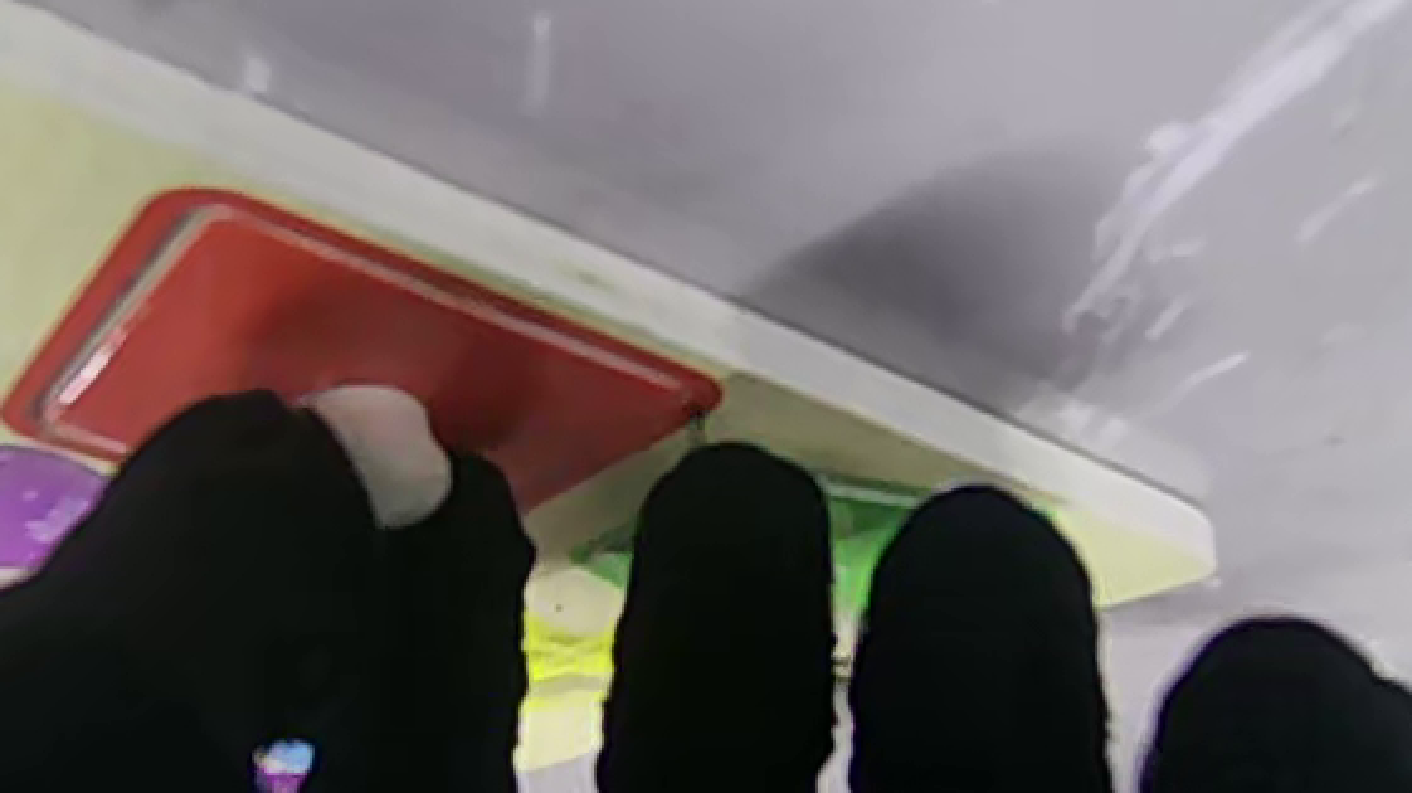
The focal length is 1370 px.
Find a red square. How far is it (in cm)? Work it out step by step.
Position in the image: (242, 298)
Edges: (68, 313), (717, 390)
Span in the image = √((717 − 68)² + (390 − 313)²) = 654 px
Physical span ≈ 5.3 cm
Distance from the camera = focal length × physical span ÷ span in the image = 1370 × 5.3 ÷ 654 = 11.1 cm
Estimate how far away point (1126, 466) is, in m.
0.138
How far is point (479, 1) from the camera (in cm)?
8.3
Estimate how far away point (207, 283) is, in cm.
10.3
